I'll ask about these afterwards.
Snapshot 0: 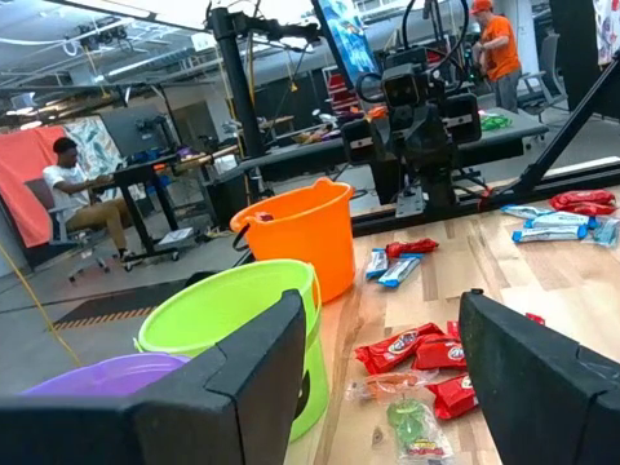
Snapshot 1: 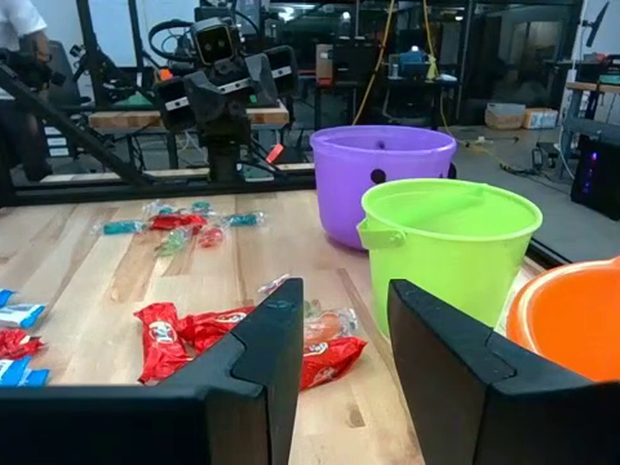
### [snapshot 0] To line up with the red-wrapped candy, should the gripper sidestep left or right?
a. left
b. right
b

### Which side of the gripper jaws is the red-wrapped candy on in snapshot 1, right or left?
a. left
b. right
a

